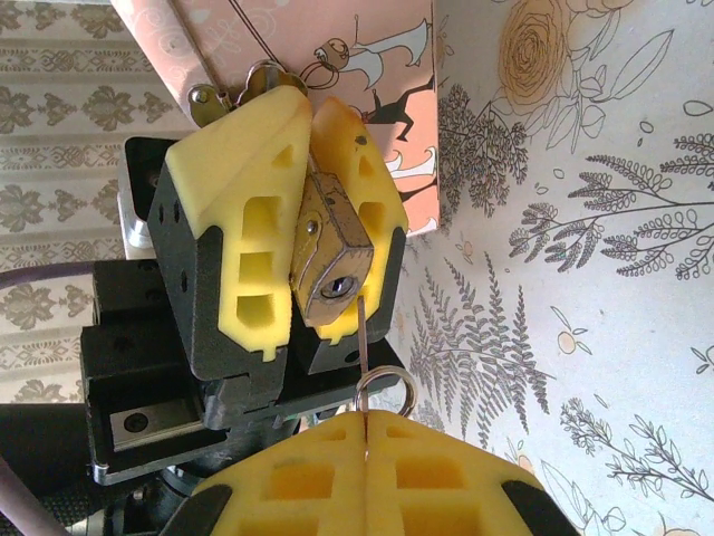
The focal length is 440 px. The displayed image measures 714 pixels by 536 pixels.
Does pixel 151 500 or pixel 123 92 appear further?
pixel 123 92

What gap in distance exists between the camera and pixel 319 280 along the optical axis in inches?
3.90

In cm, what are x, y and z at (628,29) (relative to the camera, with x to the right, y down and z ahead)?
(7.1, -6.3, 11.4)

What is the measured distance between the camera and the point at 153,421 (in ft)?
0.39

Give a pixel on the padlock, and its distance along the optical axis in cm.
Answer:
[330, 254], 9.5 cm

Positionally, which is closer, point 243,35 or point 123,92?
point 243,35

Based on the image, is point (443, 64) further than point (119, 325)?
Yes

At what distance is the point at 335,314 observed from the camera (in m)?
0.11

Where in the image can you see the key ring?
[383, 390]

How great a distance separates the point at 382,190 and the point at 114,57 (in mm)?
722

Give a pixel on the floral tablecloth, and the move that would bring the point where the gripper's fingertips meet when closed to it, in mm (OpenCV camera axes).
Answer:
(559, 223), offset (67, -51, 55)

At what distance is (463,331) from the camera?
0.742ft

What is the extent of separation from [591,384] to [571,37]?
0.11 m

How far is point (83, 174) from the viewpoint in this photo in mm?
642

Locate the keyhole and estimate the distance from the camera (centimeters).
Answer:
(334, 287), 10.4 centimeters

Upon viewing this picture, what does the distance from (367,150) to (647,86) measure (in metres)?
0.07

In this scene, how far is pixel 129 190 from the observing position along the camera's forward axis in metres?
0.17

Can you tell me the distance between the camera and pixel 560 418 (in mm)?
158

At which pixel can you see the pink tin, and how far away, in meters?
[334, 57], 0.129 meters

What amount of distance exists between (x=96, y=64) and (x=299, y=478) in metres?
0.77

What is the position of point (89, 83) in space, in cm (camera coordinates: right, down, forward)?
(-40.6, -27.6, 64.6)

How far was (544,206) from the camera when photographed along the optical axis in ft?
0.51
